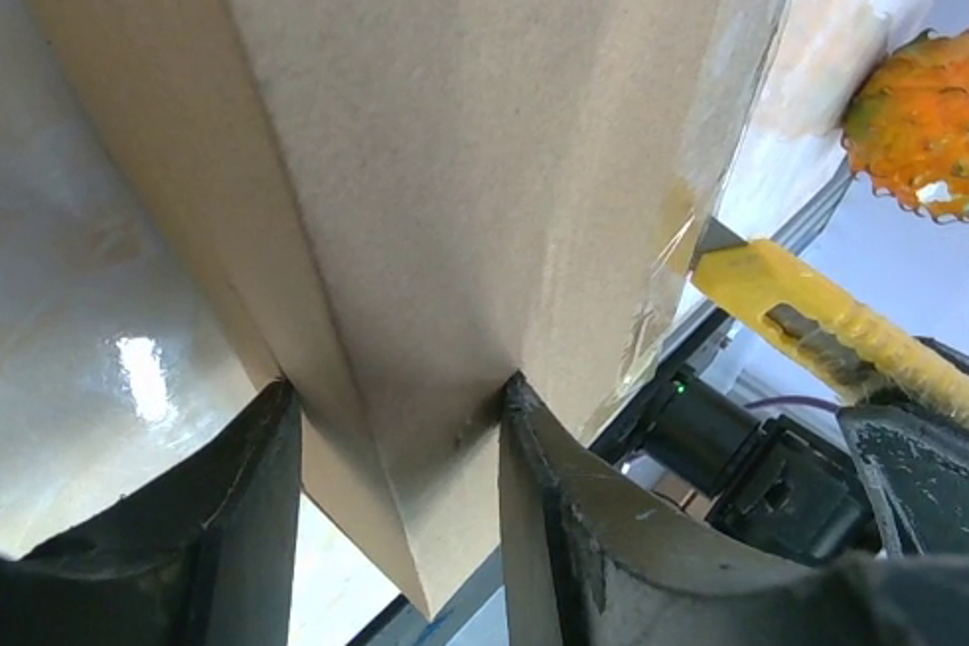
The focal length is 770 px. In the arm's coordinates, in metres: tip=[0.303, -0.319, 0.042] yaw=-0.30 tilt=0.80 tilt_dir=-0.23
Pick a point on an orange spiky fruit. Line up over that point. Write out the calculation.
Orange spiky fruit: at (928, 123)
Going straight down, the gripper lands at: (397, 400)
Offset right in the image ~ 0.418 m
Offset up in the image ~ -0.134 m, after correcting for the viewing angle (in raw pixels, the point is above the landing spot)
Image right, in the arm's axes = (cos(yaw), sin(yaw)) = (cos(-0.30), sin(-0.30)) = (0.955, -0.296)
Image up, in the arm's axes = (-sin(yaw), cos(yaw)) = (0.296, 0.955)
Move = offset right * image right + offset up * image up = 0.418 * (0.955, -0.296) + (-0.134) * (0.296, 0.955) = (0.360, -0.252) m
Goal = tip + move = (0.303, -0.319) + (0.360, -0.252) = (0.663, -0.571) m
Distance to move = sqrt(0.360**2 + (-0.252)**2) = 0.439 m
Lined up before the move (within 0.02 m)? 0.439 >= 0.02, so no
